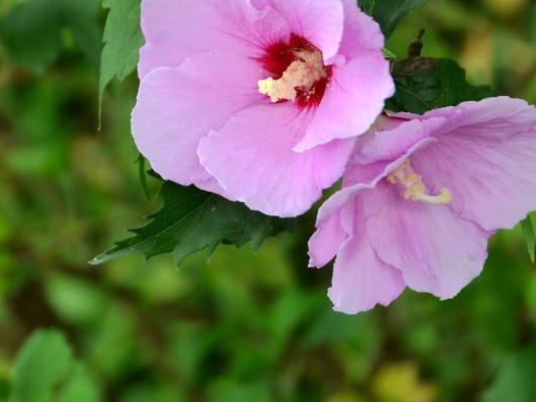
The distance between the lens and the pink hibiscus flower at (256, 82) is 42.3 cm.
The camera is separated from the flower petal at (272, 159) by 40.5 cm.
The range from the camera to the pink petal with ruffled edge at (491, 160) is 41.1 cm.
